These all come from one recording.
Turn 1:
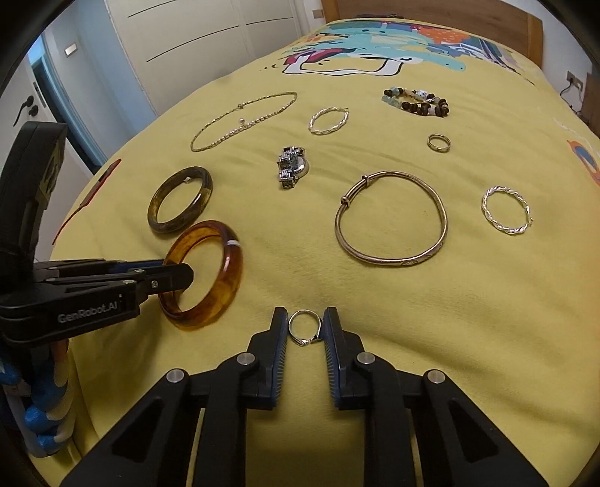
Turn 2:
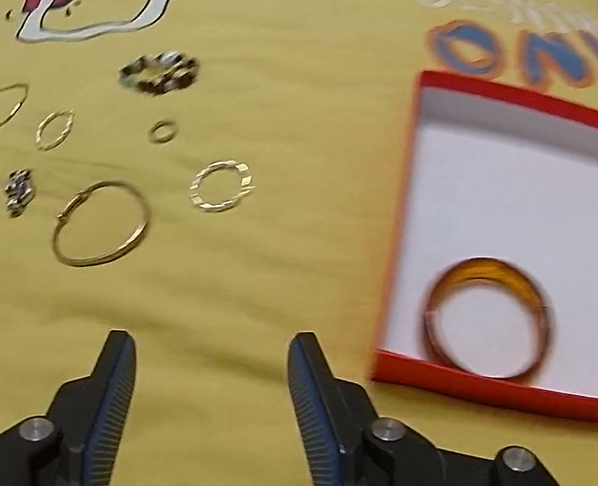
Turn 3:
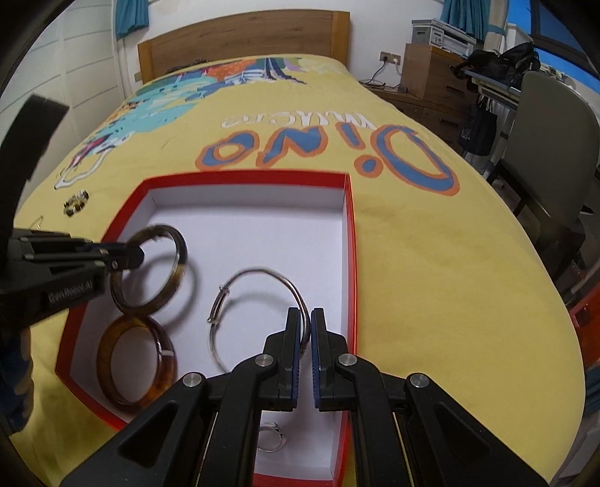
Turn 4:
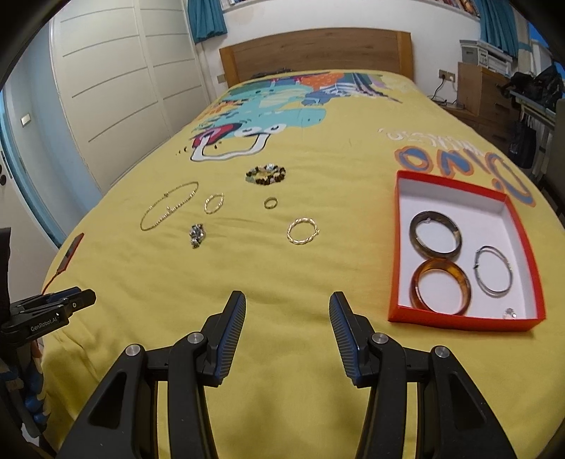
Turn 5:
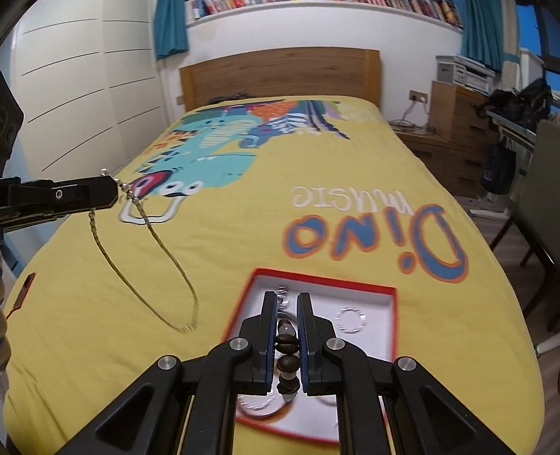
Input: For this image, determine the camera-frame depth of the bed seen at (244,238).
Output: 16.9 inches
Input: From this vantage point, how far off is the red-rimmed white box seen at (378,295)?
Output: 11.4 inches
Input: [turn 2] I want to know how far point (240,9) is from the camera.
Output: 17.2 inches
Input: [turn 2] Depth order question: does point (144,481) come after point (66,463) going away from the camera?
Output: yep
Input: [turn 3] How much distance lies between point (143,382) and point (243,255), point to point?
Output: 4.9 inches
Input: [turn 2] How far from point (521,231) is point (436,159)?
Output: 3.0 inches
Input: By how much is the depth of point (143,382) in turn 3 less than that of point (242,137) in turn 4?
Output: 17.2 inches
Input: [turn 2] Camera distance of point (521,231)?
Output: 10.1 inches
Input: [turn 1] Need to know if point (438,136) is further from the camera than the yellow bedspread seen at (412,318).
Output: yep
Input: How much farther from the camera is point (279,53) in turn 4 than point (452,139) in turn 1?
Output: 43.8 inches
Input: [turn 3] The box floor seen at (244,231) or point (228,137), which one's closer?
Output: the box floor seen at (244,231)
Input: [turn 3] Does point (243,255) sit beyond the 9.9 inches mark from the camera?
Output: nope
